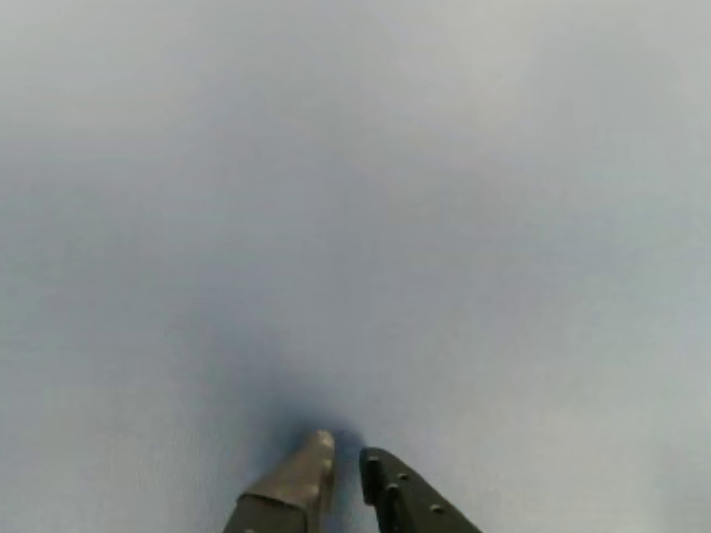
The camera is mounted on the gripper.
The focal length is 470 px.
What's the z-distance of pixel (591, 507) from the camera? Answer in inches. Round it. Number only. 6
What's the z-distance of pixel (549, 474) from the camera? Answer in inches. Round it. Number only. 6
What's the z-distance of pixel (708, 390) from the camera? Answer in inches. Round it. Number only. 6
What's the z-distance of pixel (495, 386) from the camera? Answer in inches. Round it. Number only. 6
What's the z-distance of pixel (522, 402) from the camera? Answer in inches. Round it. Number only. 6
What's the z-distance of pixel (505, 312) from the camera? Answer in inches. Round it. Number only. 6
